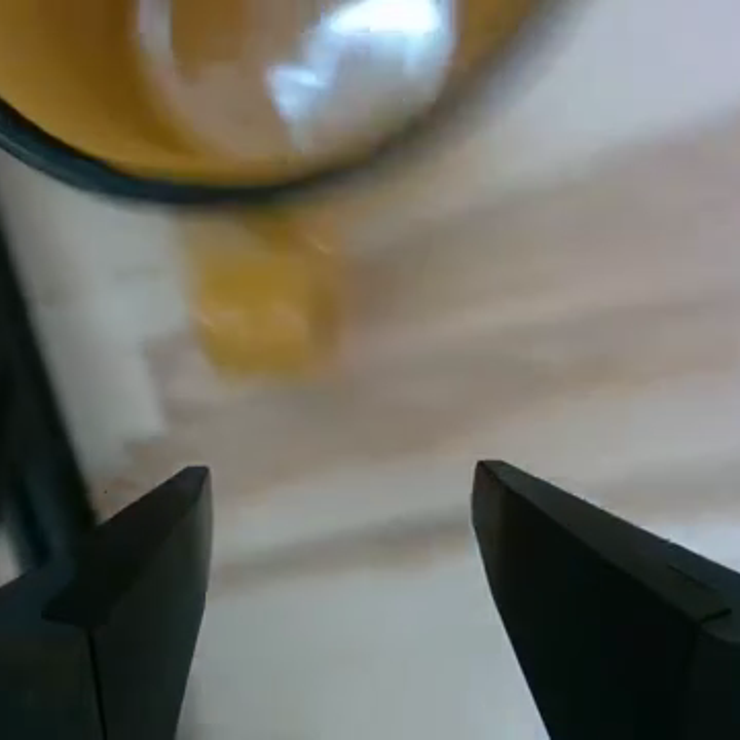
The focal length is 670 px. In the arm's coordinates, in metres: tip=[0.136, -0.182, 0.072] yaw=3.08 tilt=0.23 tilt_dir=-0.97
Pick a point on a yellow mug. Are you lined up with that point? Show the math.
Yellow mug: pixel (229, 83)
Going straight down, the gripper lands at: (356, 390)
Gap right in the image ~ -0.036 m
Gap up in the image ~ 0.086 m
Image right, in the arm's axes = (cos(yaw), sin(yaw)) = (cos(3.08), sin(3.08)) = (-0.998, 0.062)
Image up, in the arm's axes = (-sin(yaw), cos(yaw)) = (-0.062, -0.998)
Move = gap right * image right + gap up * image up = -0.036 * (-0.998, 0.062) + 0.086 * (-0.062, -0.998) = (0.031, -0.088) m
New position = tip + move = (0.136, -0.182) + (0.031, -0.088) = (0.167, -0.270) m
Length of the move = sqrt(0.031**2 + (-0.088)**2) = 0.093 m
Lined up (within 0.02 m)? 0.093 >= 0.02, so no
